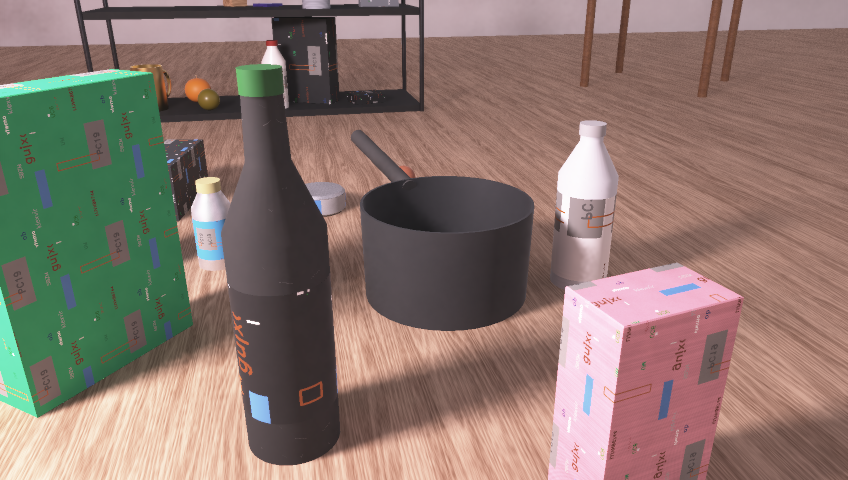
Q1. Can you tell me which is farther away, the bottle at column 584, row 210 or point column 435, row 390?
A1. The bottle at column 584, row 210

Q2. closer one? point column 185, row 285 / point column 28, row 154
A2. Point column 28, row 154

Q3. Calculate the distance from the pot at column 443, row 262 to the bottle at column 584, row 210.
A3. Approximately 0.190 m

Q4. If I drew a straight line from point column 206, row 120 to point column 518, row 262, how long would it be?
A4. Approximately 1.246 m

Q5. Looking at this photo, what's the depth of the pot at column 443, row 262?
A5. Approximately 0.664 m

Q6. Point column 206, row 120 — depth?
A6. Approximately 1.696 m

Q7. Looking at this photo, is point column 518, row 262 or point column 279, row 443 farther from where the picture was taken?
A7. Point column 518, row 262

